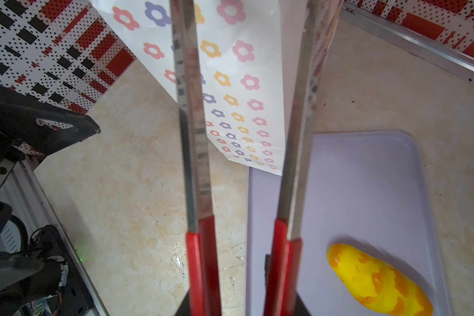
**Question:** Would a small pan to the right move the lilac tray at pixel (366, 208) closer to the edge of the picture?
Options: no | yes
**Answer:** no

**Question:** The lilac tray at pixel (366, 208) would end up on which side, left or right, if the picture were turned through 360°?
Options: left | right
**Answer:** right

